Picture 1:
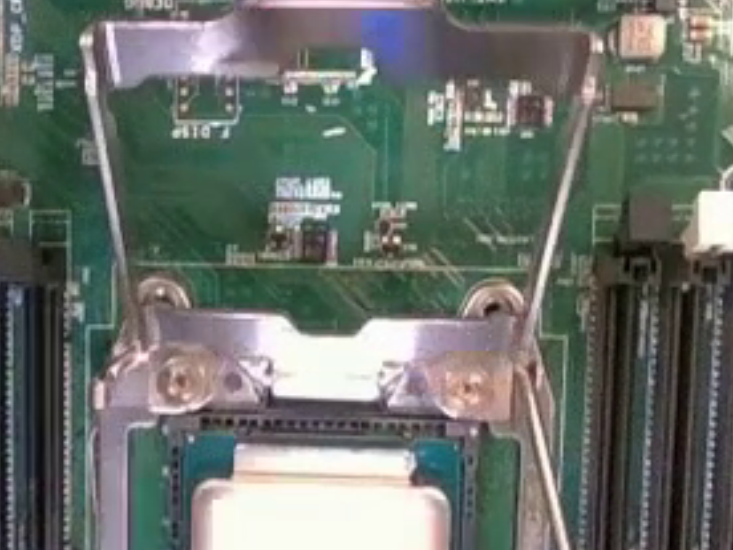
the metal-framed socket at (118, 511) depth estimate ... 17 centimeters
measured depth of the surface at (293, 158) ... 18 centimeters
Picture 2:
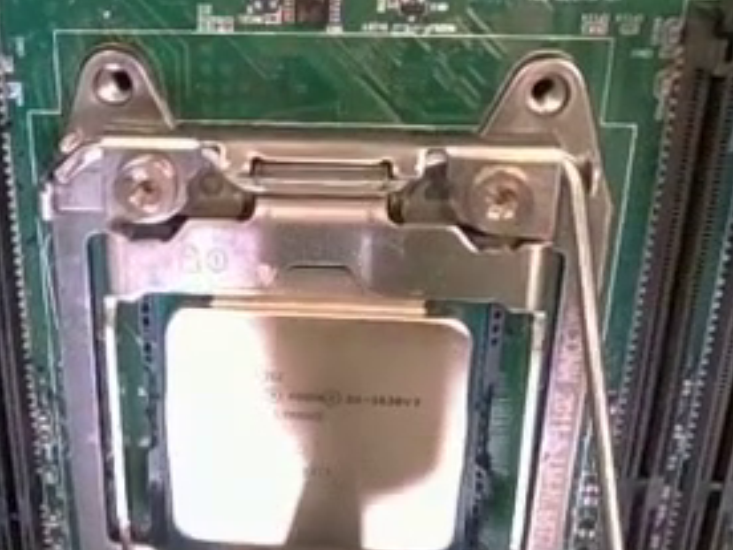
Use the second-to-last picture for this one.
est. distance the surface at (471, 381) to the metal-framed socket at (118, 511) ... 6 centimeters
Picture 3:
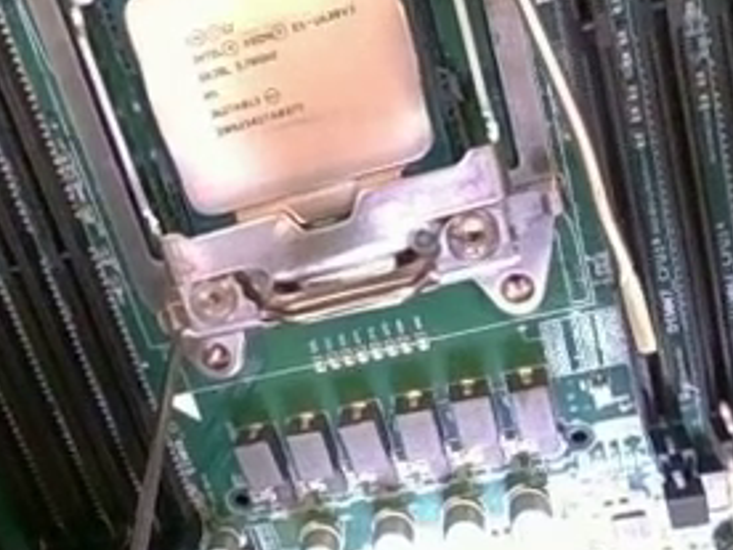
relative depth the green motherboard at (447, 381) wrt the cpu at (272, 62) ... 3 centimeters
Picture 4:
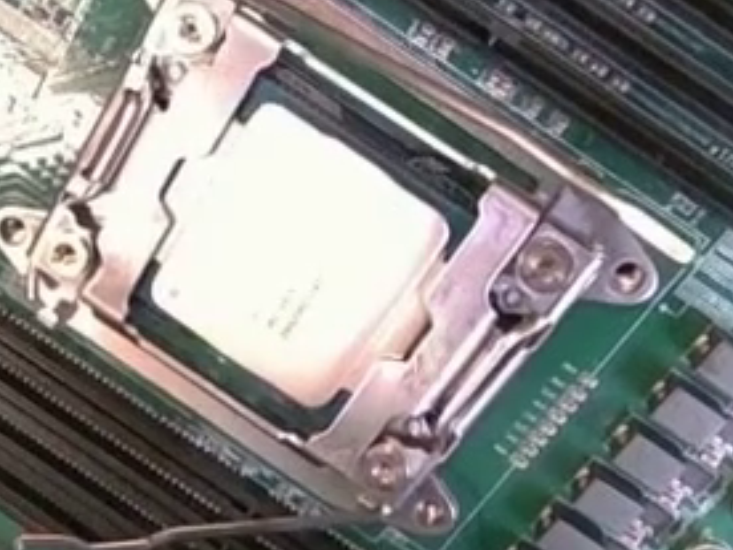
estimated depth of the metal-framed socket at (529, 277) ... 18 centimeters
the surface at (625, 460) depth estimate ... 18 centimeters
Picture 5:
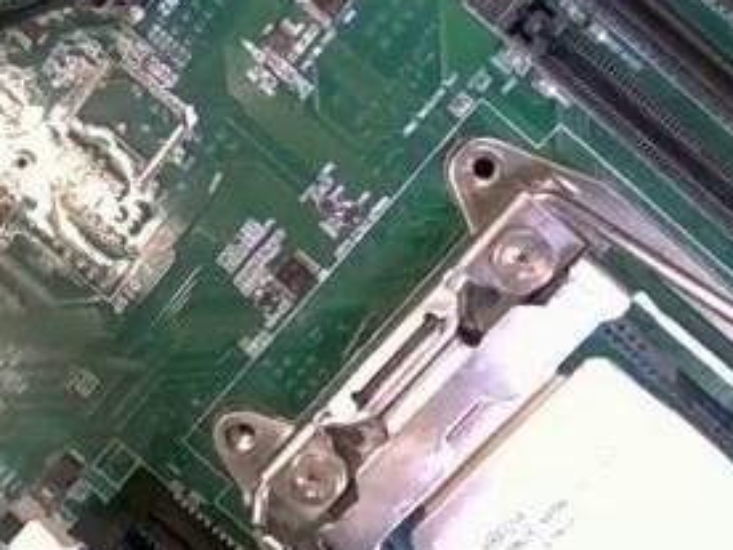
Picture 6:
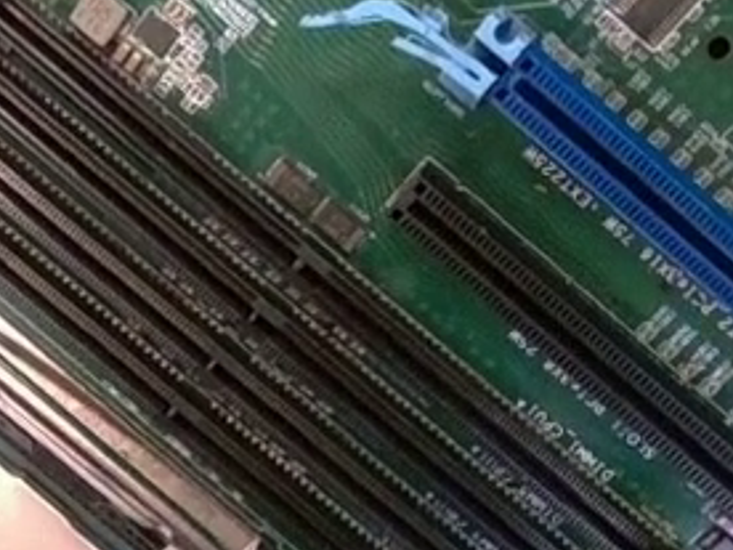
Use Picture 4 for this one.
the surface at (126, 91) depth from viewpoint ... 18 centimeters
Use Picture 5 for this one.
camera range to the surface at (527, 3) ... 14 centimeters
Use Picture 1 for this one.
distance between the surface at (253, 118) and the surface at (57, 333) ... 5 centimeters
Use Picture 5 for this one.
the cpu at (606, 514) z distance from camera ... 16 centimeters
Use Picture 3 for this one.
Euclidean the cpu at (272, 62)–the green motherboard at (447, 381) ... 7 centimeters
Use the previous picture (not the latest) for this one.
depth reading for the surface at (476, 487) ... 16 centimeters
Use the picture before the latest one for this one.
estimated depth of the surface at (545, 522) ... 16 centimeters
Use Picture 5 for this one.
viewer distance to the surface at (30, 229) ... 17 centimeters
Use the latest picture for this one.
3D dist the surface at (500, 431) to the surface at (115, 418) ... 6 centimeters
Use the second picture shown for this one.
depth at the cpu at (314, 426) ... 15 centimeters
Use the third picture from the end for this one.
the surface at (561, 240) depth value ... 18 centimeters
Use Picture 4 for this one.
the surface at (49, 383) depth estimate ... 20 centimeters
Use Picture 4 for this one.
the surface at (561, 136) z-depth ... 18 centimeters
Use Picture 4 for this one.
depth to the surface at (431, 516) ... 20 centimeters
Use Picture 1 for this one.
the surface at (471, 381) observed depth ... 17 centimeters
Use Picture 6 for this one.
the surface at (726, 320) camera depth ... 16 centimeters
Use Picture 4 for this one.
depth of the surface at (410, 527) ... 20 centimeters
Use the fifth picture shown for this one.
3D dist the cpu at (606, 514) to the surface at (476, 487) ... 2 centimeters
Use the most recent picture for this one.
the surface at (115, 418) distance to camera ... 16 centimeters
